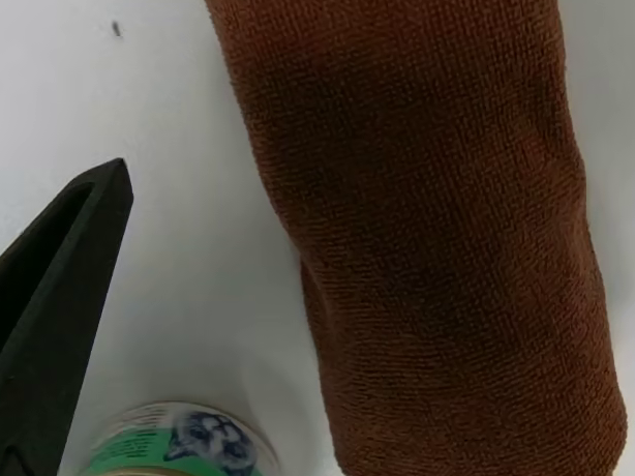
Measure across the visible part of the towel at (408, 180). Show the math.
Real size ≈ 6.0 cm
Edge pixels: (274, 208), (577, 147)
Apparent size = √((577 − 274)² + (208 − 147)²) = 309 px
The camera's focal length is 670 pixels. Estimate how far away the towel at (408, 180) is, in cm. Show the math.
Depth = focal length × real size ÷ apparent size = 670 × 6.0 ÷ 309 = 13.0 cm
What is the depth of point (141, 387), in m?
0.196
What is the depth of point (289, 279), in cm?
18.5
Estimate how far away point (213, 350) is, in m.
0.191
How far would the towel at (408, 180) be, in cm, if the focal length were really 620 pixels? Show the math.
Depth = focal length × real size ÷ apparent size = 620 × 6.0 ÷ 309 = 12.0 cm
